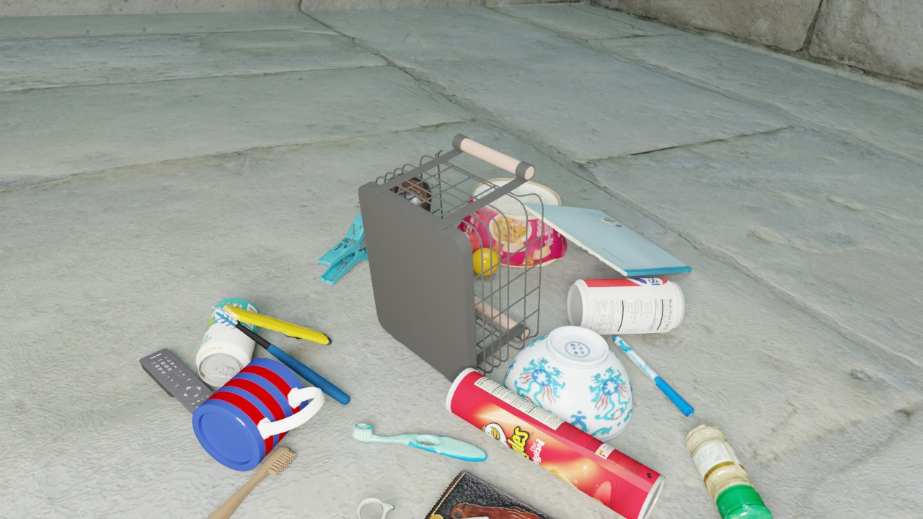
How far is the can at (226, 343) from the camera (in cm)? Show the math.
Opposite edges: (246, 300), (213, 388)
Real size ~ 10.3 cm
Size in the image = sqrt((246 - 213)**2 + (388 - 300)**2) = 94 px
Focal length ~ 660 px
Distance from the camera = focal length * real size / size in the image = 660 * 10.3 / 94 = 72.3 cm
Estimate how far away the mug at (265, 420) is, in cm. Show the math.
Opposite edges: (208, 454), (296, 375)
Real size ~ 10.9 cm
Size in the image = sqrt((296 - 208)**2 + (454 - 375)**2) = 118 px
Distance from the camera = focal length * real size / size in the image = 660 * 10.9 / 118 = 61.0 cm
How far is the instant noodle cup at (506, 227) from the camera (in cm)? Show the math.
Opposite edges: (458, 227), (552, 228)
Real size ~ 14.6 cm
Size in the image = sqrt((552 - 458)**2 + (228 - 227)**2) = 94 px
Distance from the camera = focal length * real size / size in the image = 660 * 14.6 / 94 = 102.5 cm
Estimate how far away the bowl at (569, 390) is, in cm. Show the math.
Opposite edges: (516, 355), (630, 419)
Real size ~ 14.1 cm
Size in the image = sqrt((630 - 516)**2 + (419 - 355)**2) = 131 px
Distance from the camera = focal length * real size / size in the image = 660 * 14.1 / 131 = 71.0 cm
